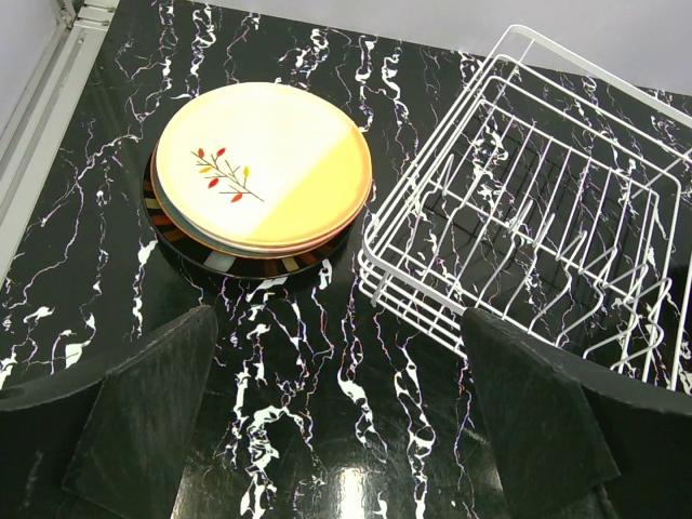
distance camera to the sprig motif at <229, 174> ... 15.9 inches.
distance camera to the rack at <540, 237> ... 20.4 inches.
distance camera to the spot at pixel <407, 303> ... 17.4 inches.
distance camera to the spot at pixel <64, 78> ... 19.8 inches.
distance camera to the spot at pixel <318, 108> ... 18.0 inches.
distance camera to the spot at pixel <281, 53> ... 22.7 inches.
